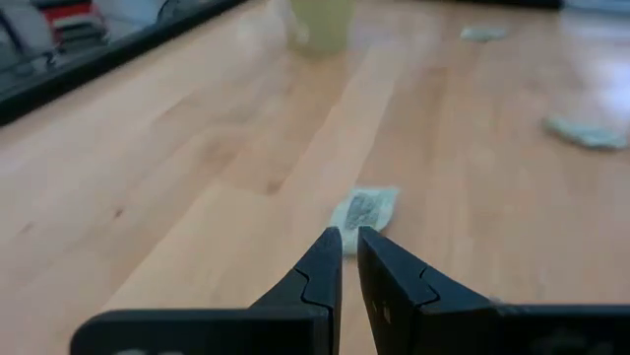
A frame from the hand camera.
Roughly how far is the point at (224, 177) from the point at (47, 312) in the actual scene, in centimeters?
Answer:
11.8
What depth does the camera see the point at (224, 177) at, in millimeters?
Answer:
225
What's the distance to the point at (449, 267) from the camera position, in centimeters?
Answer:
17.3
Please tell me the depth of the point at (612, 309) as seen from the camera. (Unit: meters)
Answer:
0.035
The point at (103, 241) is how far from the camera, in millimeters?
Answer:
184
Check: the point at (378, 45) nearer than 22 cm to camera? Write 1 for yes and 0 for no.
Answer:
0
